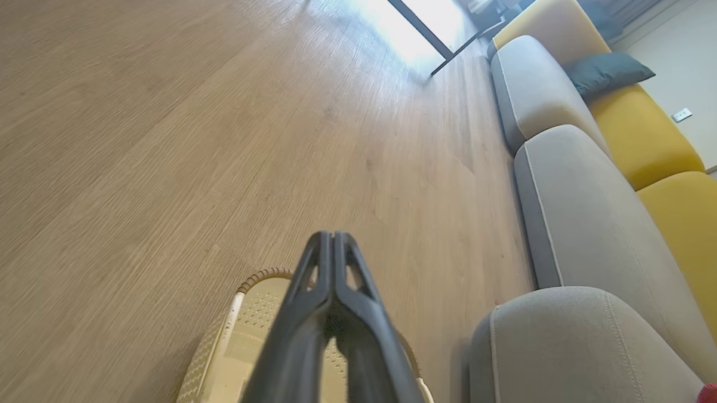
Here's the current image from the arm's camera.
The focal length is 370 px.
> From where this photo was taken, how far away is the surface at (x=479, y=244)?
Around 1208 mm.
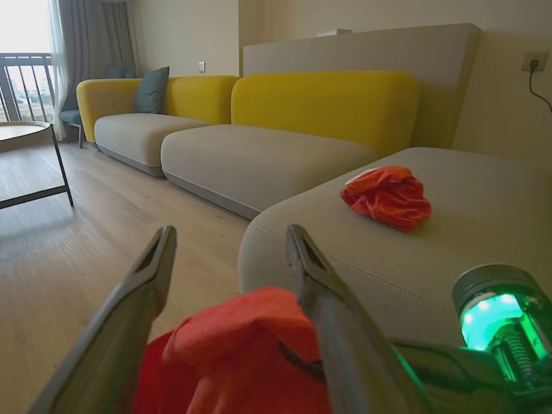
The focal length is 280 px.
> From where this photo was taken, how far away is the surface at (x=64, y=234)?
Around 1159 mm.
